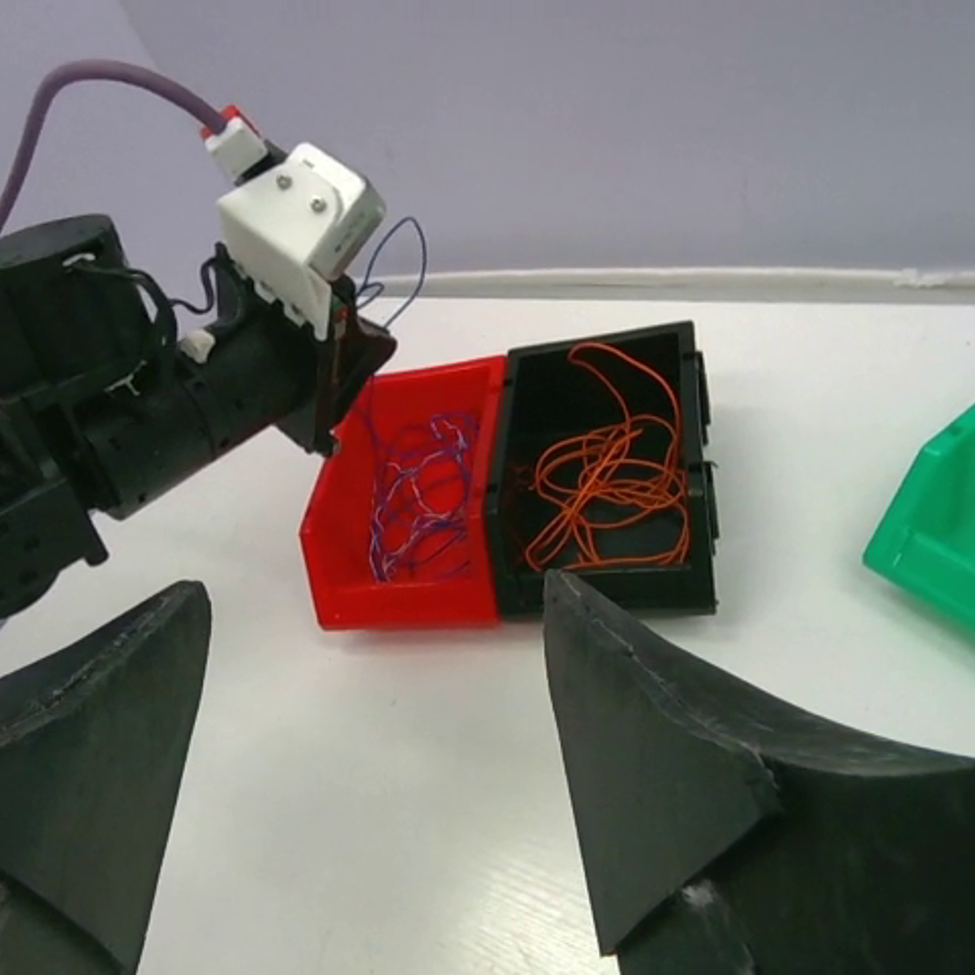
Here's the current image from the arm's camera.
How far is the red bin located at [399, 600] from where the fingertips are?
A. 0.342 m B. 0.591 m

A

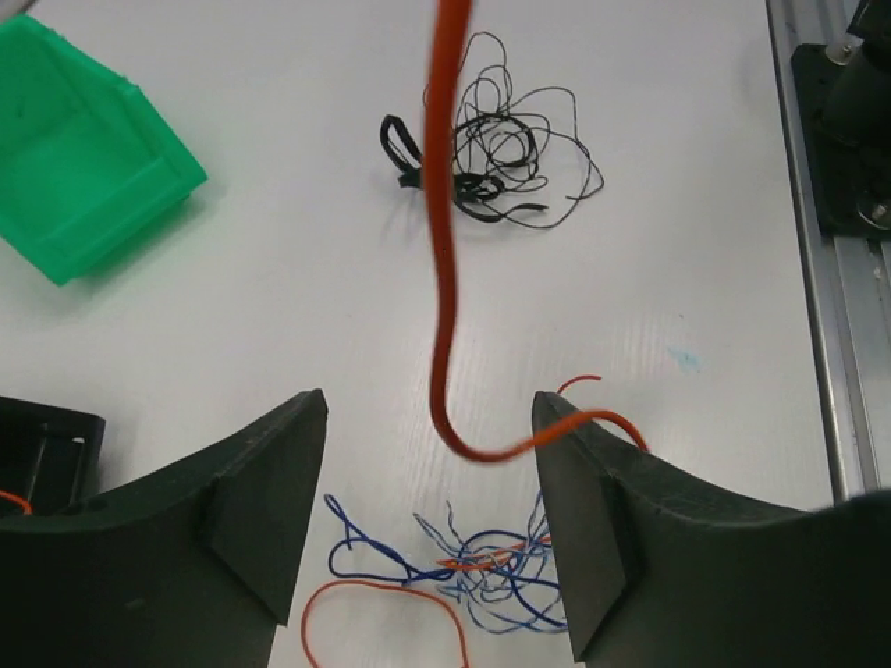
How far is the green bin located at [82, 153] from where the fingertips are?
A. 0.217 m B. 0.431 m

B

